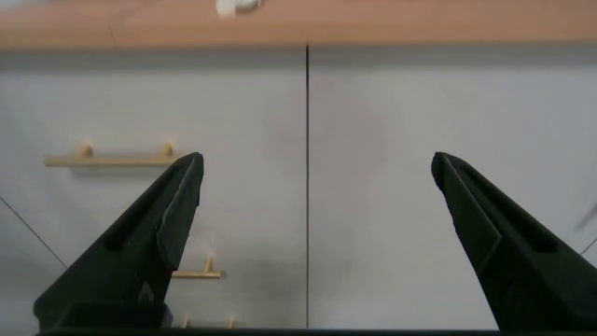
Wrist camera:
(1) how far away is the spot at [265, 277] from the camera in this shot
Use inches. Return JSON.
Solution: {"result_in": 20}
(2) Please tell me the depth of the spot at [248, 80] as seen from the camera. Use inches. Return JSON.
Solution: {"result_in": 10}
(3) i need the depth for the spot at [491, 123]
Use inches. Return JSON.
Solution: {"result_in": 12}
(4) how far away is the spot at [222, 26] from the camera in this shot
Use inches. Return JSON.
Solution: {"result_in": 9}
